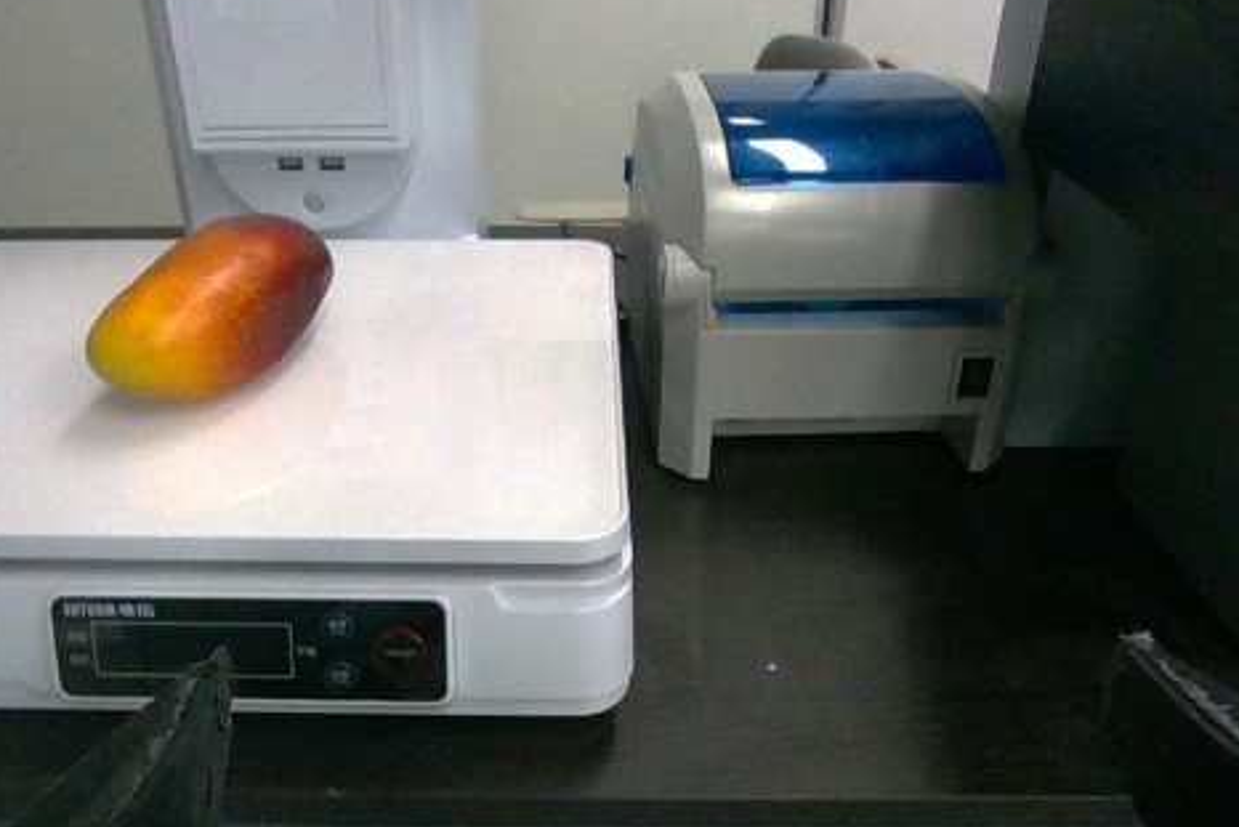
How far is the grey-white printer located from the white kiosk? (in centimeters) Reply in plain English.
Straight-line distance, the grey-white printer to the white kiosk: 31.1 cm.

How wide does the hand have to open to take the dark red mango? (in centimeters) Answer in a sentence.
The width of the dark red mango is 6.0 cm.

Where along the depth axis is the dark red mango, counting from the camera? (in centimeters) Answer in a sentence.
Measured from the camera, the dark red mango is 40.6 cm away.

